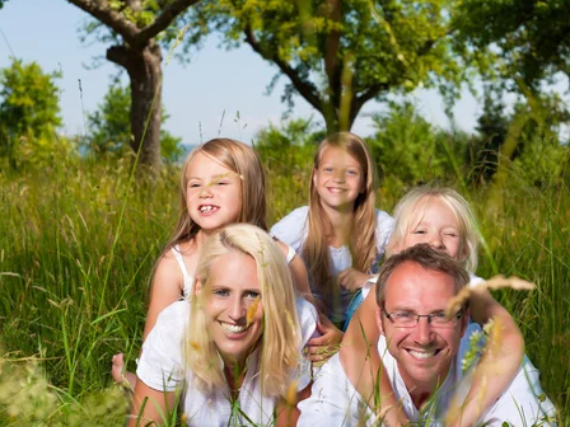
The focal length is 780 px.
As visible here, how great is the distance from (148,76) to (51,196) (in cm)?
893

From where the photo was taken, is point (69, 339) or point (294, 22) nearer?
point (69, 339)

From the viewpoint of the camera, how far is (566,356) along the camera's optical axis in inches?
92.3

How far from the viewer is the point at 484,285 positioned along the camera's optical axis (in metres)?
1.06

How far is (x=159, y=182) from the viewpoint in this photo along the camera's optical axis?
6.06 metres

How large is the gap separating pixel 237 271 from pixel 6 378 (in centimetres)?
75

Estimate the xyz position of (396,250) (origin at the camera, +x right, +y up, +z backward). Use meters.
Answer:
(0.43, -0.15, -3.03)

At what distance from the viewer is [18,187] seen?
534 centimetres

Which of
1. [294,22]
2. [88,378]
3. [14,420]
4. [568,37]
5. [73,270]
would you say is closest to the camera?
[14,420]

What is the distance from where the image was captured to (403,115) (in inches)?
95.7

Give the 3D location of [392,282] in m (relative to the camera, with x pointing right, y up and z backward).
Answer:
(0.30, -0.19, -2.15)

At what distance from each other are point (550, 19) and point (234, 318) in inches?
640

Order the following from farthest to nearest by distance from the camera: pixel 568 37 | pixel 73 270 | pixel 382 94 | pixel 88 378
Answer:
pixel 382 94 → pixel 568 37 → pixel 73 270 → pixel 88 378

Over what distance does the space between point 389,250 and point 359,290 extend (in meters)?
0.65

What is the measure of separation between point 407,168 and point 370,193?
29.1m

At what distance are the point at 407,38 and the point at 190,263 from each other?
72.9 feet

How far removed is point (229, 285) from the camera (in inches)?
93.1

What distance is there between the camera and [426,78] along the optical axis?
23491 millimetres

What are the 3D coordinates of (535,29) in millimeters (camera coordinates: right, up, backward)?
(5614, 4130, -17352)

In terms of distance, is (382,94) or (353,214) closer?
(353,214)

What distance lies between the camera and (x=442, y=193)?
3.09 metres

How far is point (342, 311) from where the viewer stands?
385cm

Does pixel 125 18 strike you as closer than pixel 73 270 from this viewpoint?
No
